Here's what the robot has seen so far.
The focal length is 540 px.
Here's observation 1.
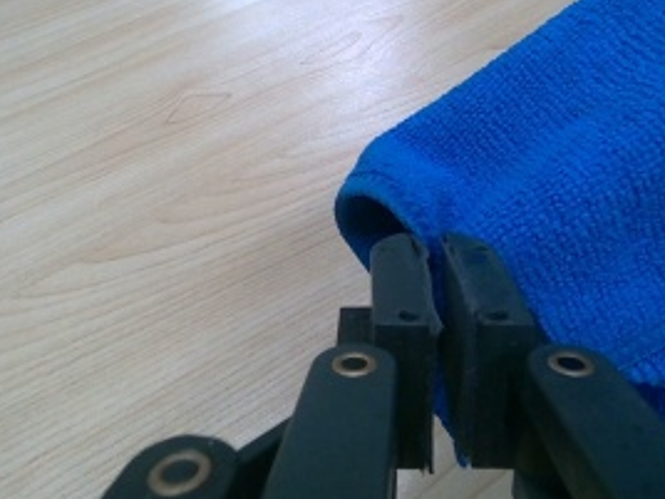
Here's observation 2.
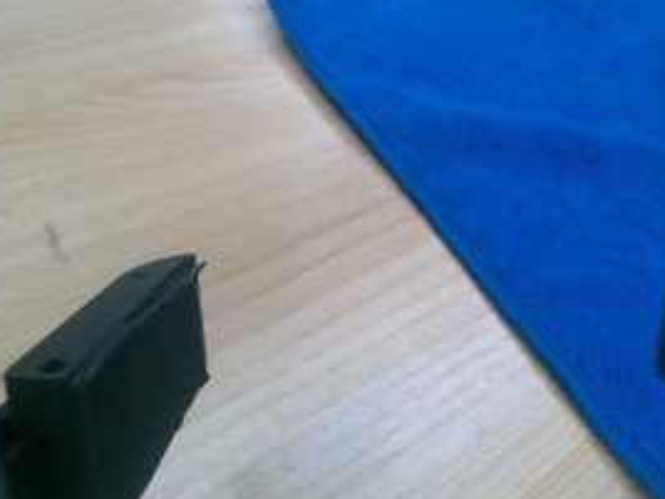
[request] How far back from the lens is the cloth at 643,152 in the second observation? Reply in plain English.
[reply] About 217 millimetres from the camera.
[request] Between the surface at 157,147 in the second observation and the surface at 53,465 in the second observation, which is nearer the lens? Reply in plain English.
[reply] The surface at 53,465 in the second observation is nearer the lens.
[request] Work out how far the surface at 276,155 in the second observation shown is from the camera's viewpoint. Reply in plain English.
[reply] I'd estimate 210 millimetres.
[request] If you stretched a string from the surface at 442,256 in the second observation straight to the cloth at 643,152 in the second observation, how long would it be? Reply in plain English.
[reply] I'd say 108 millimetres.
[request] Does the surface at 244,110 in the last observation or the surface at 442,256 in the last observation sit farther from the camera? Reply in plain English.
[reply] That's the surface at 244,110 in the last observation.
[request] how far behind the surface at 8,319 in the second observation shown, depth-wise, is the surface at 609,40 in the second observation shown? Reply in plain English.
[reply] About 103 millimetres further away.
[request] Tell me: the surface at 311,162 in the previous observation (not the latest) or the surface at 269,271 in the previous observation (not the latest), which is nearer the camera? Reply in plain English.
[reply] The surface at 269,271 in the previous observation (not the latest) sits closer.
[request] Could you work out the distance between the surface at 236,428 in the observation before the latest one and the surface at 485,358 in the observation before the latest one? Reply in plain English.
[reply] Just about 101 millimetres.
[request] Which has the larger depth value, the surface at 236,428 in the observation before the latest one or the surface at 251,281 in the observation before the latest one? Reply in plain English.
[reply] Looks like the surface at 251,281 in the observation before the latest one.
